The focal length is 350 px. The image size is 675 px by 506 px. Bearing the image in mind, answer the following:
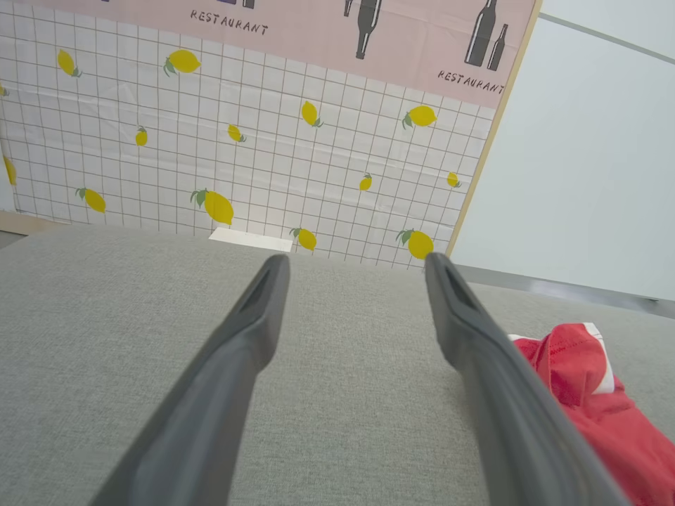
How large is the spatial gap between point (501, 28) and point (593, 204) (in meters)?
0.671

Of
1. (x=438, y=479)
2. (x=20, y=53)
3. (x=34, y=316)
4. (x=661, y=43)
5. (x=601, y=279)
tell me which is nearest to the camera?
(x=438, y=479)

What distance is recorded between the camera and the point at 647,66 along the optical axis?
0.897 metres

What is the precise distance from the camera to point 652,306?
4.299ft

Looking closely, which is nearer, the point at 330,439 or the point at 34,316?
the point at 330,439

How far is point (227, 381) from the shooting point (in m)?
0.069

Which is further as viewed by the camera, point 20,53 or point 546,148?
point 546,148

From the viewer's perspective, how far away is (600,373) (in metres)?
0.253

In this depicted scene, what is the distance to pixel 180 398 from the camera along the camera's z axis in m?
0.063

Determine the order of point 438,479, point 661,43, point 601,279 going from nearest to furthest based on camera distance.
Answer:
point 438,479 → point 661,43 → point 601,279

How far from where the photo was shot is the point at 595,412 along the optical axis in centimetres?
25.8

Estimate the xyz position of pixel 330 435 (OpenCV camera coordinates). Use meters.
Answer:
(-0.005, 0.127, 0.243)

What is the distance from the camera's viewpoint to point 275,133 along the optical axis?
0.857m

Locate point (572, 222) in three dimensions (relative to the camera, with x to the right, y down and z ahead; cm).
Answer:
(78.4, -10.3, 111.7)

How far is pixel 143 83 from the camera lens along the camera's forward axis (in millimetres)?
797

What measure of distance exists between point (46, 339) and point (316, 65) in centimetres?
75.3

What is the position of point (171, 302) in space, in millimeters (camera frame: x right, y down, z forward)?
(-159, 47, 330)

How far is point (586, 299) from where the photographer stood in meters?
1.278

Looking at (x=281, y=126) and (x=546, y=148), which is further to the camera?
(x=546, y=148)

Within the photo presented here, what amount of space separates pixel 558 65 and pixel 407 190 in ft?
1.769

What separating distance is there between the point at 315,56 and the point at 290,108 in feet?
0.431

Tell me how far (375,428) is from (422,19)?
0.846 metres

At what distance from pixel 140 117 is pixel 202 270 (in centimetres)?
66.0
